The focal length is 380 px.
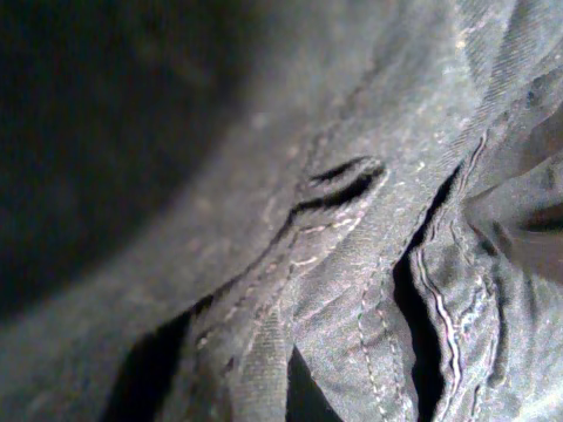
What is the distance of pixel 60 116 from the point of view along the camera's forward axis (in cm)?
6.2

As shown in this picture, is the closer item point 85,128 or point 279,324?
point 85,128

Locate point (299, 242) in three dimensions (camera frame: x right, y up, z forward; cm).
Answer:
(0.5, -0.8, 10.2)

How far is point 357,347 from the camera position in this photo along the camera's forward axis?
128 millimetres

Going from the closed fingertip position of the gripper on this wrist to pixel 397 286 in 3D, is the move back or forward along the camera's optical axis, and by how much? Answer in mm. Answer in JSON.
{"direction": "forward", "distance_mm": 42}

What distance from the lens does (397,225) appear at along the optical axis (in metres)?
0.13

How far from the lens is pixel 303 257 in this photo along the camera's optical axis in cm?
10.4

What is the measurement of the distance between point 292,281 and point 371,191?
3.5 cm

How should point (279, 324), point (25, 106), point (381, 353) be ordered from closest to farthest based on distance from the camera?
point (25, 106) < point (279, 324) < point (381, 353)

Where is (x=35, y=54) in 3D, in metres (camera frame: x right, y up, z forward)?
(-0.039, 0.025, 0.057)

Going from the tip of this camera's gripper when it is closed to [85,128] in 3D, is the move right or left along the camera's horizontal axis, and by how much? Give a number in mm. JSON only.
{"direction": "left", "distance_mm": 26}

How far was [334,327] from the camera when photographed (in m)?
0.12

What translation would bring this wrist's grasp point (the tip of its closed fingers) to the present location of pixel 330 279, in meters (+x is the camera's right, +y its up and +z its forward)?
(0.023, 0.014, 0.019)

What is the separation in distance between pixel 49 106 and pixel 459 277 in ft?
0.48

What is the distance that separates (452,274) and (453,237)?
0.01 meters

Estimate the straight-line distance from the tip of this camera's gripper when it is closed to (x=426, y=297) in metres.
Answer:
0.08

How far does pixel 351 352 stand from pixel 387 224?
0.04 metres

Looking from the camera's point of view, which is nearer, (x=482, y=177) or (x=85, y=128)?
(x=85, y=128)

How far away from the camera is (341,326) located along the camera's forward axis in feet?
0.40

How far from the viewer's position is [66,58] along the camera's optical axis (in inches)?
2.35

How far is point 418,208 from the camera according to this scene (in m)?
0.13

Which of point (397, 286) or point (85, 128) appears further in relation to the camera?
point (397, 286)

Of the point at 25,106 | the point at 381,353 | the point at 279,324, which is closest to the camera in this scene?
the point at 25,106

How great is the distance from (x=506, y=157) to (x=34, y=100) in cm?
16.3

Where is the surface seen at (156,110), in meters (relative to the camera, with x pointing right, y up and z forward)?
(-0.023, 0.019, 0.070)

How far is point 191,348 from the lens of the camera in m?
0.08

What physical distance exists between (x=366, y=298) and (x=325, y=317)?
0.055ft
